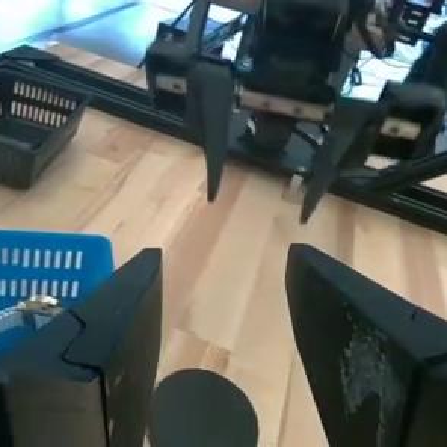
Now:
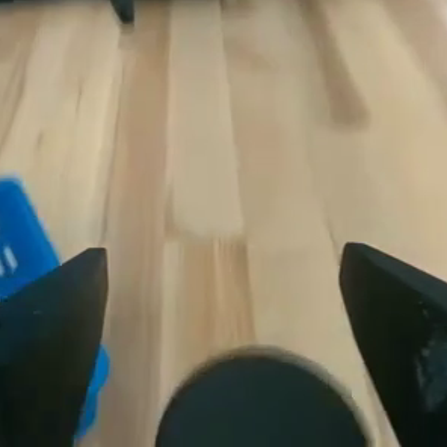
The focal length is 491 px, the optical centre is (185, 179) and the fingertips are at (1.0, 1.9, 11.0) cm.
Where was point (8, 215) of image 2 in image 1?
[91, 260]
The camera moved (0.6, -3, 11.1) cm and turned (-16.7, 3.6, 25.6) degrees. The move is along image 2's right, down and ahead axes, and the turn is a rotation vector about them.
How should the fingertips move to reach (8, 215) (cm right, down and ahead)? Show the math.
In image 1: (91, 260)
Lens distortion: small
With the camera's turn undone = (91, 260) rotated by (16.7, -3.6, -25.6) degrees = (74, 160)
Shift in x = 74 - 8 = 66 px
Pixels from centre = 74 - 185 = -111 px
Depth = (focal length * move right - pixels from centre * move ahead) / shift = (491 * 0.6 - (-111) * 11.1) / 66 = (294.6 - (-1232.1)) / 66 = 1526.7 / 66 = 23.1 cm
Right of the camera = (x - centre x) * depth / focal length = (8 - 185) * 23.1 / 491 = -8.3 cm
Down from the camera = (y - centre y) * depth / focal length = (215 - 179) * 23.1 / 491 = 1.7 cm
Offset = (right, down, depth) - fingertips = (-8.3, 1.7, 23.1) - (1.0, 1.9, 11.0) = (-9.3, -0.2, 12.1) cm
Is that point where the fingertips would close? no
